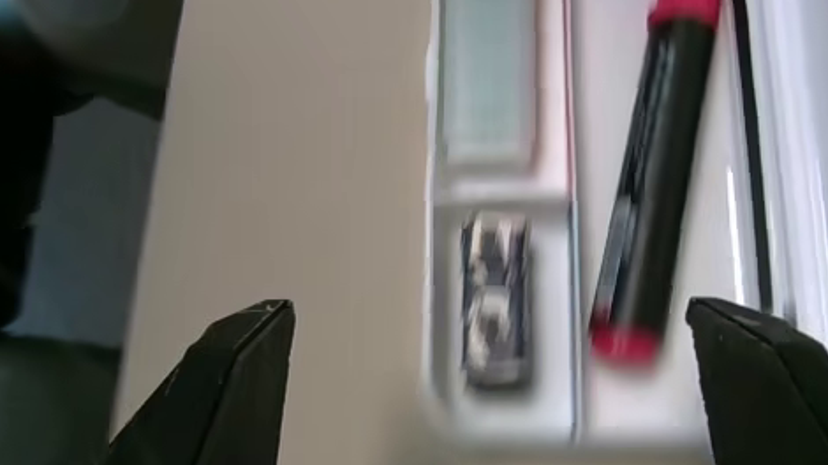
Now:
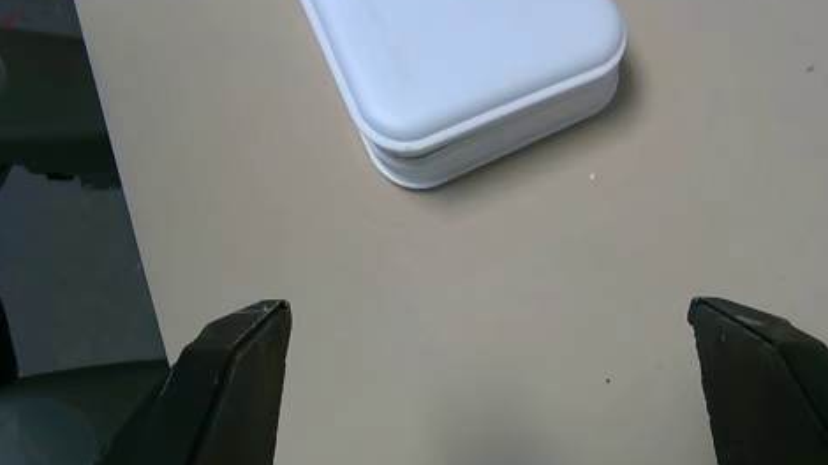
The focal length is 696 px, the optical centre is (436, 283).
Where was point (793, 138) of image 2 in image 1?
out of view
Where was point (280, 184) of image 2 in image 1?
[315, 363]
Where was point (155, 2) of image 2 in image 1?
[269, 66]
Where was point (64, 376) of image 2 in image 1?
[57, 349]
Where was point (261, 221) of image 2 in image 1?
hidden
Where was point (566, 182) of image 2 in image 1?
out of view
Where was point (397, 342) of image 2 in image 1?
out of view
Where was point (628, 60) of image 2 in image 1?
hidden
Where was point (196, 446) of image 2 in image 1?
on the gripper
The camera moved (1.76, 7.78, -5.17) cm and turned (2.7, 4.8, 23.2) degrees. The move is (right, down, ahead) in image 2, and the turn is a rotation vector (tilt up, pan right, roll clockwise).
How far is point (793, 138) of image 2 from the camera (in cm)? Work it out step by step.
Same point in image 1: out of view, so can't triangulate
Depth by eye ≈ 21.5 cm
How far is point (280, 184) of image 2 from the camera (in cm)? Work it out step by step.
Same point in image 1: (315, 363)
Lens distortion: small
With the camera's turn undone = (315, 363) rotated by (-2.7, -4.8, -23.2) degrees = (304, 451)
Disparity in y = 451 − 184 = 267 px
Pixels from centre = 451 − 283 = 168 px
Depth = (focal length × move down − pixels from centre × move ahead) ÷ disparity = (696 × 7.78 − 168 × (-5.17)) ÷ 267 = (5414.88 − (-868.56)) ÷ 267 = 6283.44 ÷ 267 = 23.5 cm
